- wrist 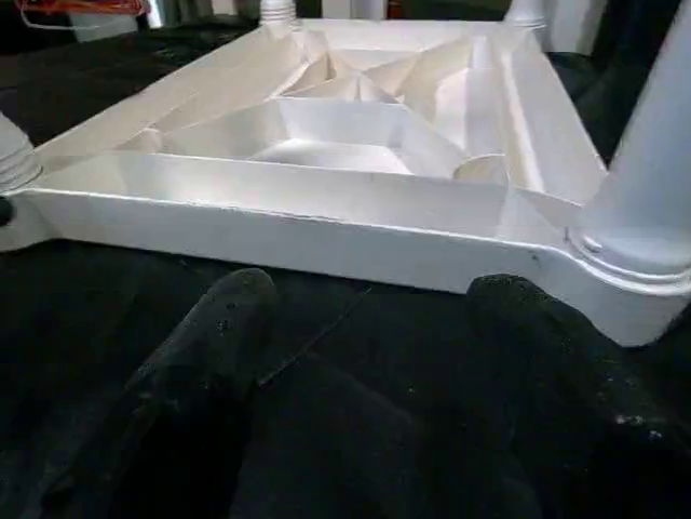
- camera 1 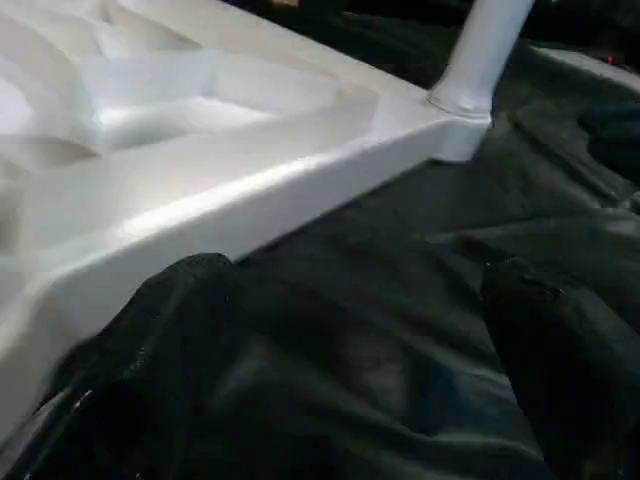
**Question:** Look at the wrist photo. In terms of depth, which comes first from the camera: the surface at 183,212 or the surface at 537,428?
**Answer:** surface at 537,428

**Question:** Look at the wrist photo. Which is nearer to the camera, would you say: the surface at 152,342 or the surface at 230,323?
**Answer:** surface at 230,323

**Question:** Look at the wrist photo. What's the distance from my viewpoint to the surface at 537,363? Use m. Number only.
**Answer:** 0.074

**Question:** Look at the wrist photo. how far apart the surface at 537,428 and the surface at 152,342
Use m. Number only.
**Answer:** 0.195

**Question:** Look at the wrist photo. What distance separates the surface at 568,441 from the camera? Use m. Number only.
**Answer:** 0.066

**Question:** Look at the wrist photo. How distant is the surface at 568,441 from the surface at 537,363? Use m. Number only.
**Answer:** 0.013

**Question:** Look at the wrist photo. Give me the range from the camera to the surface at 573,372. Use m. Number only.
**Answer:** 0.067

